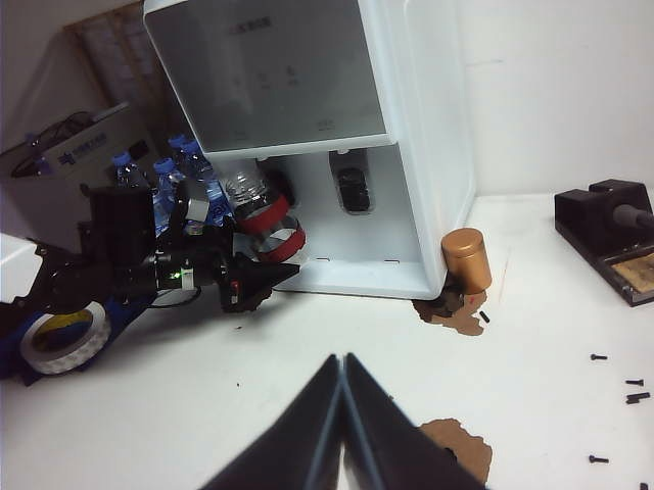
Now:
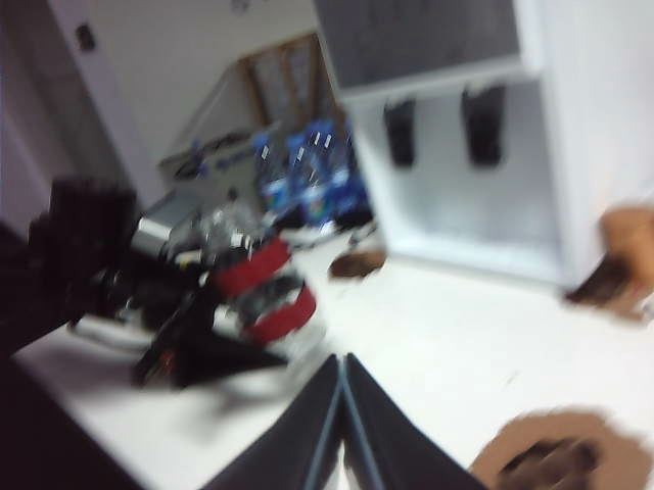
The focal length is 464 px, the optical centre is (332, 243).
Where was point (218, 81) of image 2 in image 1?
[40, 59]
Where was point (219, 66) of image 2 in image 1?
[39, 43]
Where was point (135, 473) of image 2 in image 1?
out of view
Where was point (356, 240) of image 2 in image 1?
hidden
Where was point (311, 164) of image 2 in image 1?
hidden
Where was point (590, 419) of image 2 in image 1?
[451, 424]
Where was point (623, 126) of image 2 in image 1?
[451, 160]
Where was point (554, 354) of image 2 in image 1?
[421, 368]
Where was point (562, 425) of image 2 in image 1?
[432, 432]
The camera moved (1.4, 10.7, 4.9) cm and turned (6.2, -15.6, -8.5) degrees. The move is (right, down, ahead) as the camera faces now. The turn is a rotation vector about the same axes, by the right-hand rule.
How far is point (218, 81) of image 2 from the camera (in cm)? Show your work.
Same point in image 1: (40, 59)
Lens distortion: small
Corrected for the turn = (40, 59) rotated by (-6.2, 15.6, 8.5) degrees = (222, 105)
Parallax in y = 105 - 81 = 24 px
Pixels from centre = 105 - 243 = -138 px
Depth = (focal length · move down - pixels from centre · move ahead) / parallax = (464 · 10.7 - (-138) · 4.9) / 24 = (4964.8 - (-676.2)) / 24 = 5641 / 24 = 235.0 cm
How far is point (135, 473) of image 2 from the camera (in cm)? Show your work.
Same point in image 1: out of view, so can't triangulate
Depth ≈ 38.0 cm
